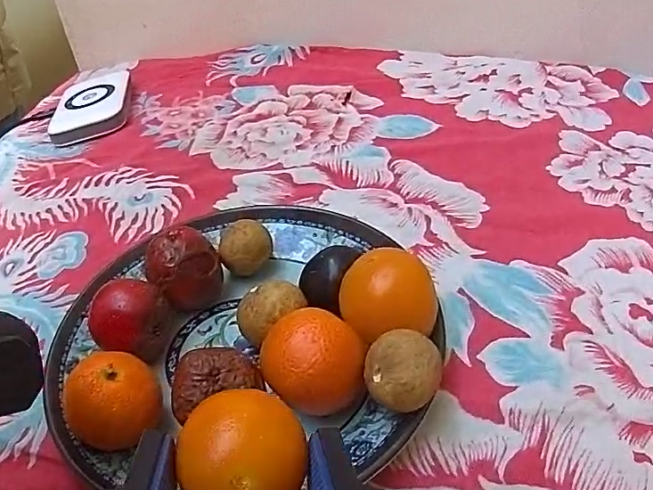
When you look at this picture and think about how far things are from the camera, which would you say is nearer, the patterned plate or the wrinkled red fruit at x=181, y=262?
It's the patterned plate.
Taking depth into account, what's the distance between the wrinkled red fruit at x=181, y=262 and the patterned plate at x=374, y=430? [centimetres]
That's roughly 9.5 centimetres.
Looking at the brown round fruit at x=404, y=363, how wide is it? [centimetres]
I'd say 2.3 centimetres.
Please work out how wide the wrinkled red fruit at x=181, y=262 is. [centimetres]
Something like 3.5 centimetres.
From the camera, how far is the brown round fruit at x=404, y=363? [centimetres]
The brown round fruit at x=404, y=363 sits about 15.0 centimetres away.
